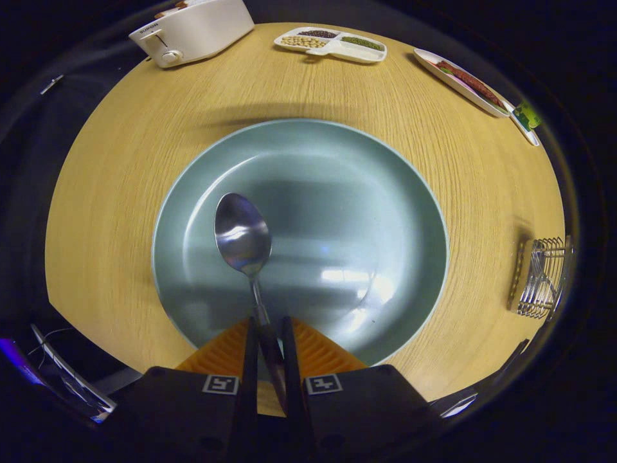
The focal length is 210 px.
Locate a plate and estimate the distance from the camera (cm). [345, 167], 15.4 centimeters
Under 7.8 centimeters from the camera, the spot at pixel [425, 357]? nope
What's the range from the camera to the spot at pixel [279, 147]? I'd estimate 15.0 centimeters.
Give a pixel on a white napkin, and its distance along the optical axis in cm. This image doesn't seem to have a white napkin in it.
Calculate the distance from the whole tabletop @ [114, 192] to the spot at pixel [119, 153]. It comes to 6.4 centimeters.
